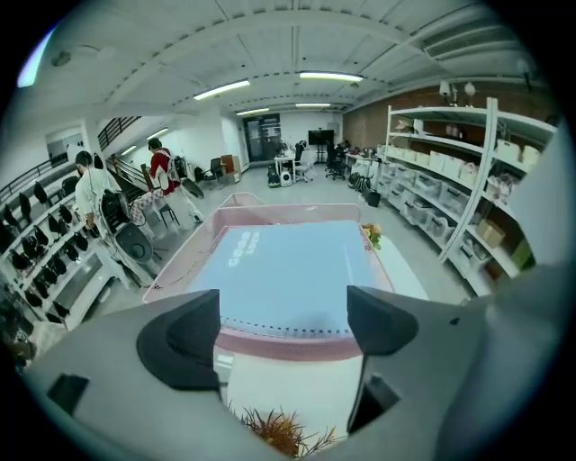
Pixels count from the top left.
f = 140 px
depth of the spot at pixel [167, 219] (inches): 108.6
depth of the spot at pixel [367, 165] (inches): 133.4
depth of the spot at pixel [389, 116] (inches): 77.3
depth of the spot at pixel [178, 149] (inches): 164.0
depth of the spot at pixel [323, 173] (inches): 204.9
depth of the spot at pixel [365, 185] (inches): 121.4
